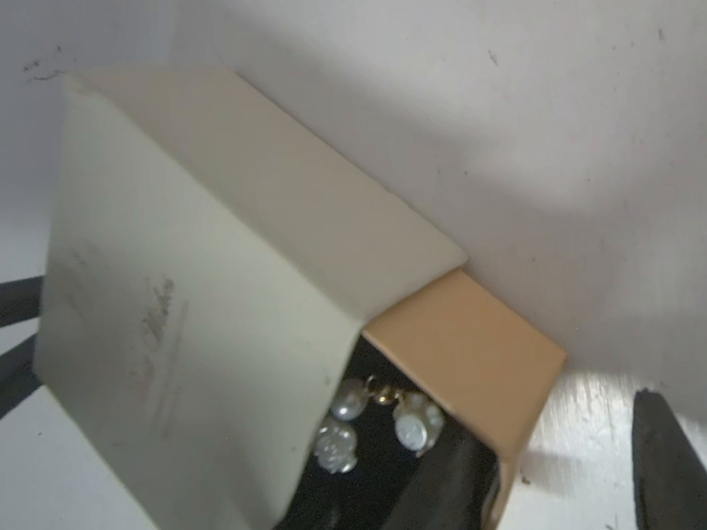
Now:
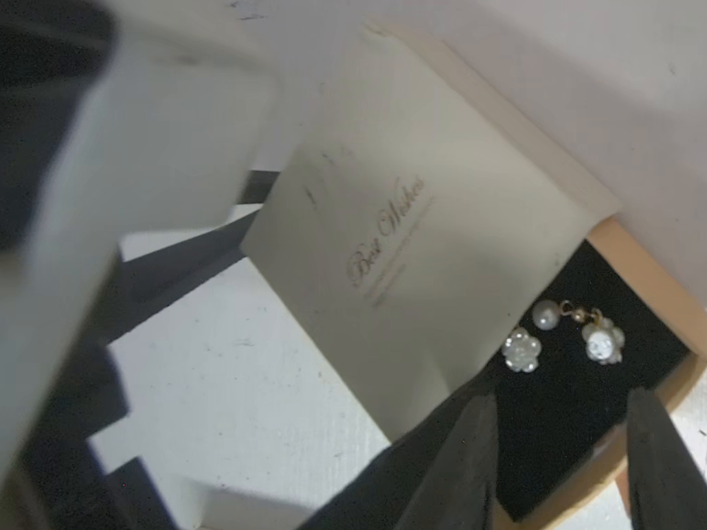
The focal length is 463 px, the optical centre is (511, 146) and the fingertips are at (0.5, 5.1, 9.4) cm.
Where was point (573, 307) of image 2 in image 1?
[378, 385]
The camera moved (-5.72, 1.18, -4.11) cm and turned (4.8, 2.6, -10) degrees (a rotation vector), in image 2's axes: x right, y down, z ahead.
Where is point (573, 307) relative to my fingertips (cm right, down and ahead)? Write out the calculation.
Match in image 1: (378, 385)
Lens distortion: small
Corrected for the turn = (378, 385) rotated by (-4.8, -2.6, 10) degrees = (302, 410)
Disparity in x = 302 − 573 = -271 px
Pixels from centre = 302 − 511 = -209 px
Depth = (focal length × move right − pixels from centre × move ahead) / disparity = (463 × (-5.72) − (-209) × (-4.11)) / (-271) = (-2648.36 − 858.99) / (-271) = -3507.35 / (-271) = 12.9 cm
Right of the camera ≈ 1.7 cm
Down from the camera ≈ 4.2 cm
From the fingertips = (right, down, depth) − fingertips = (1.7, 4.2, 12.9) − (0.5, 5.1, 9.4) = (1.2, -0.9, 3.5) cm
Would closing now pinch that exact spot? no
